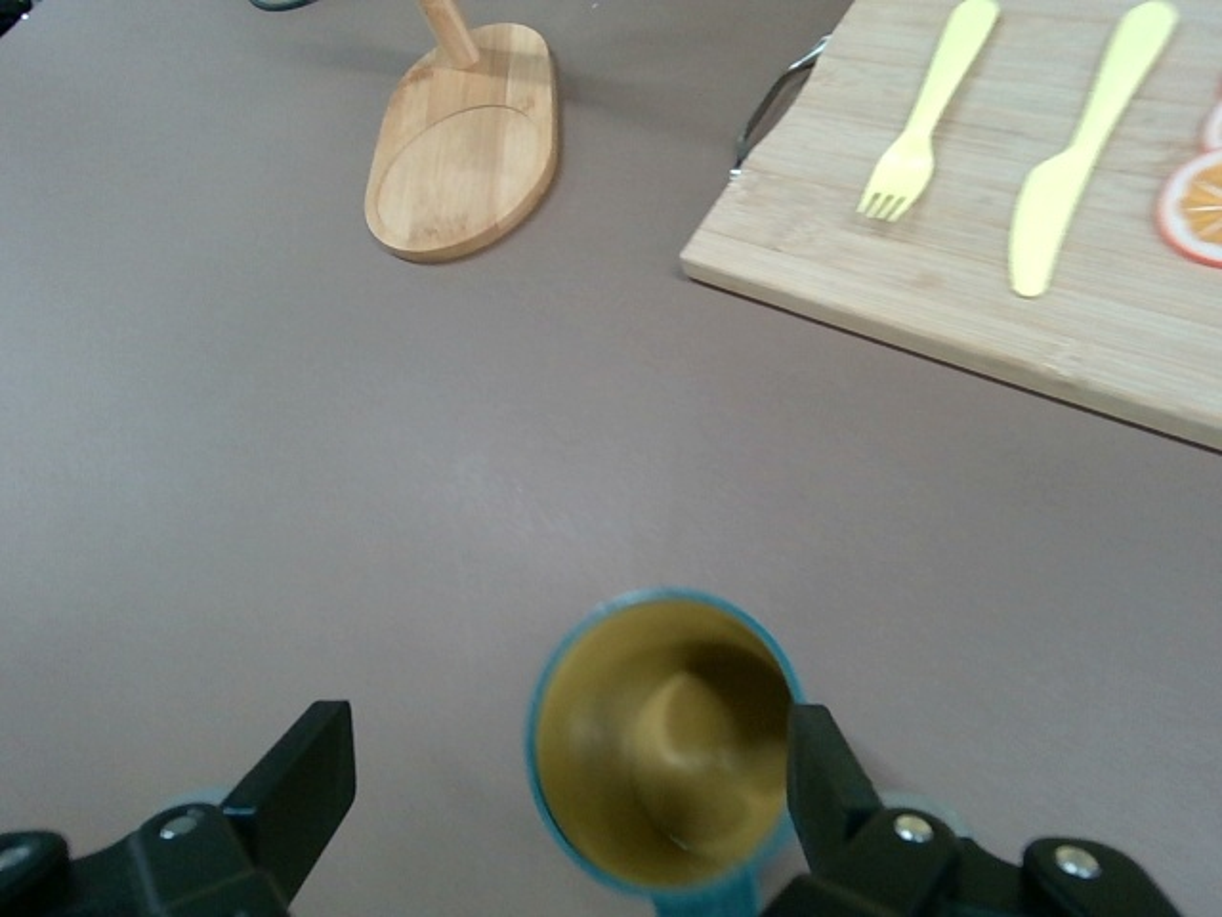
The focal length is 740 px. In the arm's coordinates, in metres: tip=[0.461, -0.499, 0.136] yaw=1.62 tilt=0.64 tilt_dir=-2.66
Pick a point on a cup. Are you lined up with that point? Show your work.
Cup: pixel (659, 744)
Where the gripper would land if lowered vertically: (694, 788)
Gap right in the image: about -0.010 m
Gap up in the image: about 0.016 m
Image right, in the arm's axes = (cos(yaw), sin(yaw)) = (cos(1.62), sin(1.62)) = (-0.049, 0.999)
Image up, in the arm's axes = (-sin(yaw), cos(yaw)) = (-0.999, -0.049)
Move = gap right * image right + gap up * image up = -0.010 * (-0.049, 0.999) + 0.016 * (-0.999, -0.049) = (-0.015, -0.011) m
New position = tip + move = (0.461, -0.499) + (-0.015, -0.011) = (0.446, -0.510) m
Length of the move = sqrt((-0.015)^2 + (-0.011)^2) = 0.019 m
Lined up (within 0.02 m)? 0.019 < 0.02, so yes
